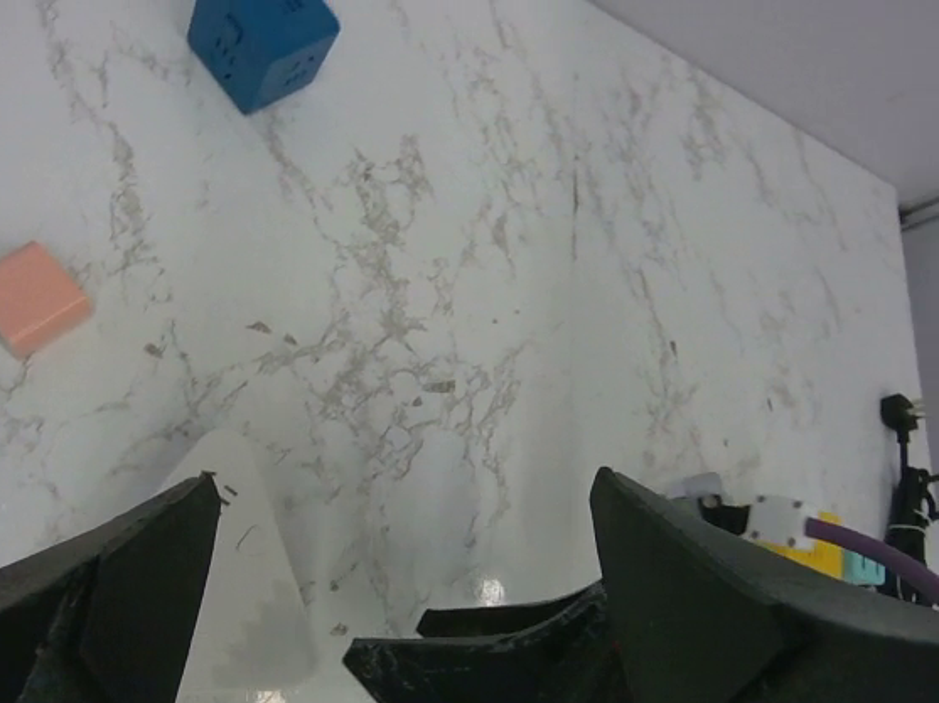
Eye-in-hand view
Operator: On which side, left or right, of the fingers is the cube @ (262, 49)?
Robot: It's left for the cube @ (262, 49).
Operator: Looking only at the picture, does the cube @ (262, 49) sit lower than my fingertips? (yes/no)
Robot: No.
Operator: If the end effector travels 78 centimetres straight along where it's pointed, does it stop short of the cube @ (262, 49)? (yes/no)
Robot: no
